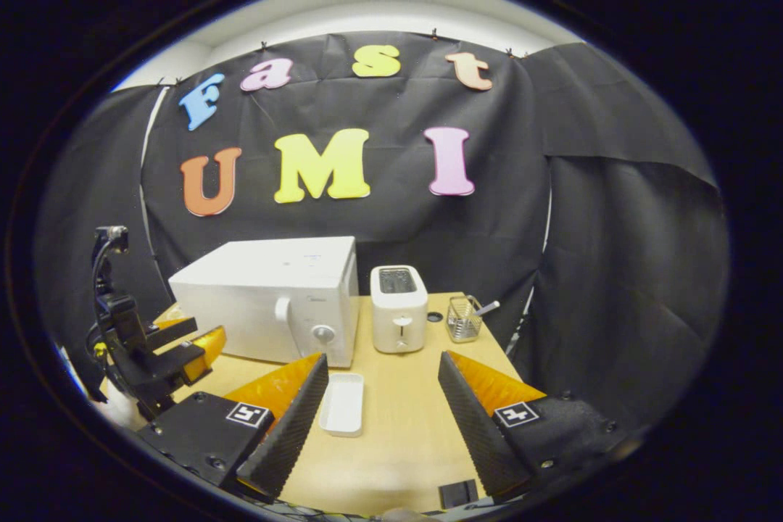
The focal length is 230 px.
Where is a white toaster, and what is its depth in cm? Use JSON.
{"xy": [400, 311], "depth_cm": 47.1}
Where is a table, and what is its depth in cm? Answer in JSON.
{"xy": [402, 434], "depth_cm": 30.1}
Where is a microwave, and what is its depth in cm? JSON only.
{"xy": [272, 308], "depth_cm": 39.4}
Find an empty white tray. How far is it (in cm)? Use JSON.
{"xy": [343, 404], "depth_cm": 36.1}
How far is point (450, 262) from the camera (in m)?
0.872
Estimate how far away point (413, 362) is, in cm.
49.3
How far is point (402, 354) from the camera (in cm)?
51.9
